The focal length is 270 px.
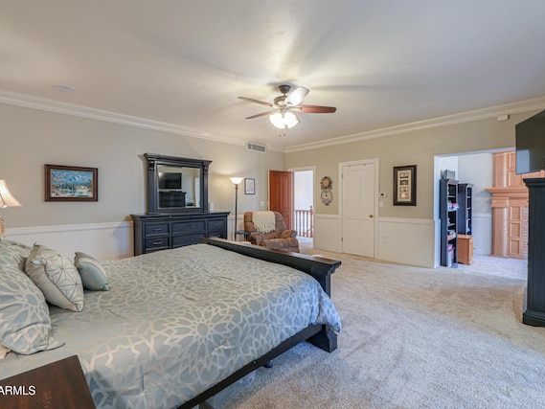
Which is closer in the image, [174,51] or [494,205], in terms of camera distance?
[174,51]

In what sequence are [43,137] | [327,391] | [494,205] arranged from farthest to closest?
1. [494,205]
2. [43,137]
3. [327,391]

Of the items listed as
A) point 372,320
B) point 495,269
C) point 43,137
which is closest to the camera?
point 372,320

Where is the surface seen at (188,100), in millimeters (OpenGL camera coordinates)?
(-1133, 1402, -3621)

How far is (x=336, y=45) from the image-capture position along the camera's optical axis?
233cm

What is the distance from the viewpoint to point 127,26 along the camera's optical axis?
211 cm

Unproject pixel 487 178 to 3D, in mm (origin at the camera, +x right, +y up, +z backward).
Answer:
(4755, 573, -5945)

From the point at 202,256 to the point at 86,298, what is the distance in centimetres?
113

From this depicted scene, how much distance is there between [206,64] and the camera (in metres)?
2.68

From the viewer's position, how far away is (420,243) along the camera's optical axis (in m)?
4.87

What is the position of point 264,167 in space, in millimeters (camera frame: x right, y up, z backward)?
(-189, 908, -6548)

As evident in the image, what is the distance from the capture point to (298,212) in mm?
8941

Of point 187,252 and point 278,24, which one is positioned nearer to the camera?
point 278,24

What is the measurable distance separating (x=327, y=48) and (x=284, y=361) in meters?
2.66

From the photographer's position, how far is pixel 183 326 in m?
1.42

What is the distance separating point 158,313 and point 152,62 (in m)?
2.36

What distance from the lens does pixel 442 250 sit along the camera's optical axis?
4801 mm

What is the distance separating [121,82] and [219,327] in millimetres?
2979

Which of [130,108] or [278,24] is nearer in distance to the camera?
[278,24]

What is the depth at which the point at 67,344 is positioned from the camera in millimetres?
1201

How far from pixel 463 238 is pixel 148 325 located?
570cm

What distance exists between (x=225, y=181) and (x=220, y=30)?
3816 mm

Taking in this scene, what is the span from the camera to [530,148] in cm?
317
